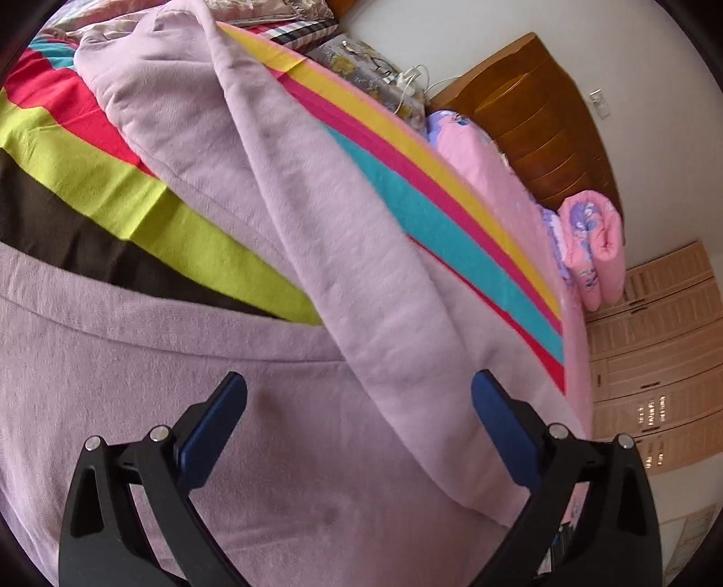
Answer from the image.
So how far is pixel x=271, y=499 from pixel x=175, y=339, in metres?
approximately 0.089 metres

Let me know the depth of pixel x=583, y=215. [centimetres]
approximately 110.4 centimetres

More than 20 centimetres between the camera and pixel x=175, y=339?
nope

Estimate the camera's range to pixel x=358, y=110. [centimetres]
approximately 23.3 centimetres

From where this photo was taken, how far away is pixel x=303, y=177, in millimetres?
approximately 139 millimetres

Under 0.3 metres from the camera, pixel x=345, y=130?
yep

